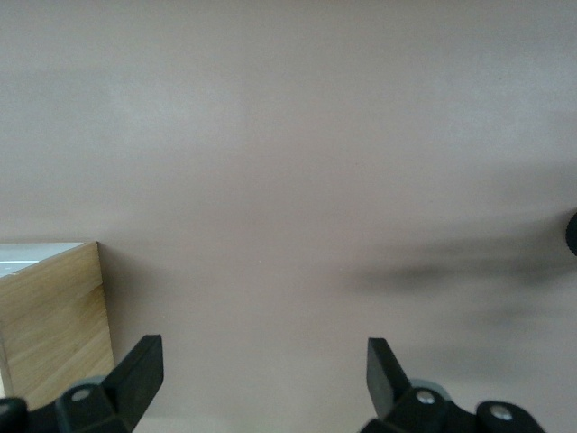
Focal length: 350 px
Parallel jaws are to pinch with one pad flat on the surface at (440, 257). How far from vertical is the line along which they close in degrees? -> 0 degrees
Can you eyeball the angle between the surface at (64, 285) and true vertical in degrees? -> 1 degree
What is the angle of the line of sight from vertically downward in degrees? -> 11 degrees
